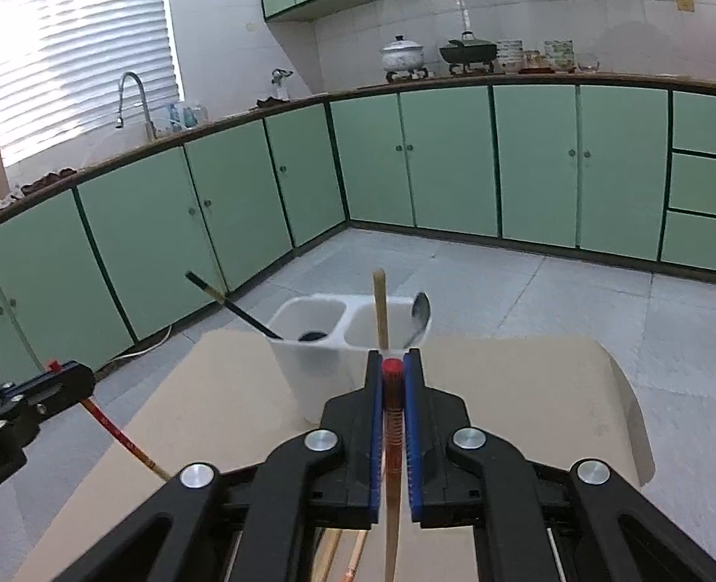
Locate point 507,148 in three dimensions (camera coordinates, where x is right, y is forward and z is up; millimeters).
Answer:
(611, 1492, 580)

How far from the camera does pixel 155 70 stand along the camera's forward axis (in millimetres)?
1700

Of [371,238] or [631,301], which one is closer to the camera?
[631,301]

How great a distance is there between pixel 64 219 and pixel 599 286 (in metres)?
2.023

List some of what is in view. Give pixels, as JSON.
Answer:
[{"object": "window blinds", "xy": [51, 29]}]

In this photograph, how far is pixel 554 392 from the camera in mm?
379

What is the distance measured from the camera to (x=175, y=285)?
1.556m

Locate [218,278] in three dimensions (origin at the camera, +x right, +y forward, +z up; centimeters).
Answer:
(-61.4, 169.7, 4.6)

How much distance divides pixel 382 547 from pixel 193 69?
91.46 inches

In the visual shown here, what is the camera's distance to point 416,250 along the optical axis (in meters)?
1.908

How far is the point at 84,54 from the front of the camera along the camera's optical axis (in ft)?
4.505

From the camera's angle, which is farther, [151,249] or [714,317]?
[151,249]

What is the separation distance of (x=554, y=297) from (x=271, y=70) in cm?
211.1

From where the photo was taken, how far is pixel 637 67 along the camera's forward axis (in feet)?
4.343

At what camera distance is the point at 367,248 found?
2.029 m

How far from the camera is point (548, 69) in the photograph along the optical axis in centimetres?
133.1

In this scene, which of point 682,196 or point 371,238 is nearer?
point 682,196

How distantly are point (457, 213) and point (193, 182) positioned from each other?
1.192m
